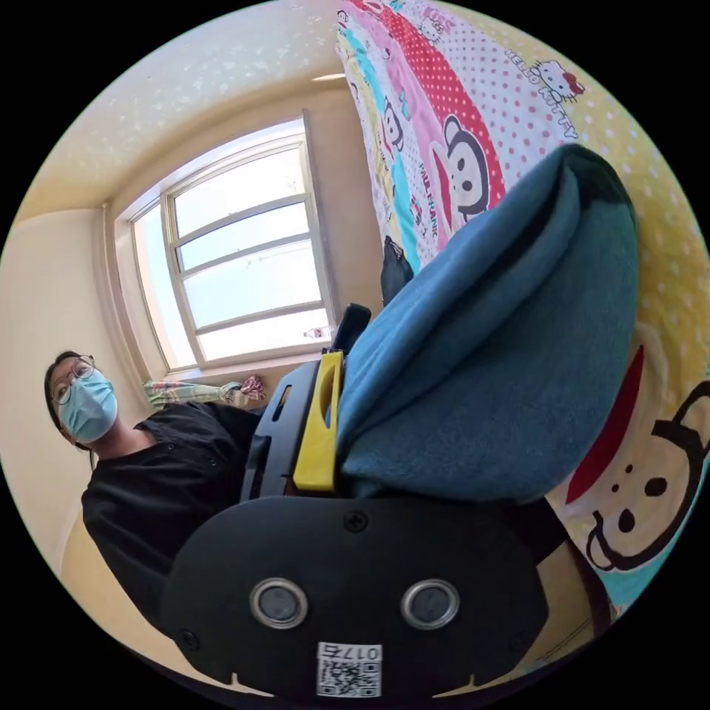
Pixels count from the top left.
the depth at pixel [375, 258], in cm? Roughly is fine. It's 126 cm away.
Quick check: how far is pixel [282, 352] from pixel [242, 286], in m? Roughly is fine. They're about 0.65 m apart.
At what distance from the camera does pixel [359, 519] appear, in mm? Maybe 46 mm.
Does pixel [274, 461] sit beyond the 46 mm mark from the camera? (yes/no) Yes.
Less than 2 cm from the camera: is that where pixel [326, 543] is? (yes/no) No.
